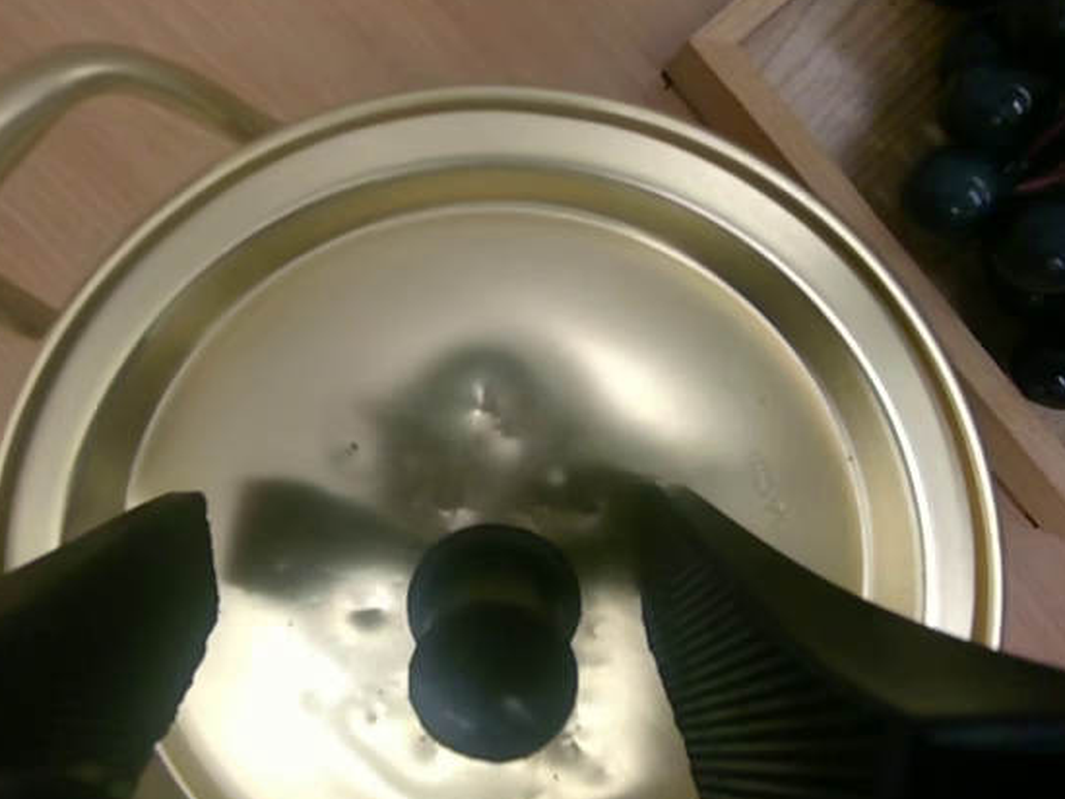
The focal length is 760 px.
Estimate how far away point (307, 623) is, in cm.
13.0
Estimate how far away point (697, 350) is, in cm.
12.9
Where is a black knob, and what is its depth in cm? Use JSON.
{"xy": [493, 607], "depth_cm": 10.2}
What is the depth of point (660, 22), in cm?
19.4
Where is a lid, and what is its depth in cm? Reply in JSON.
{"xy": [443, 303], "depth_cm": 12.7}
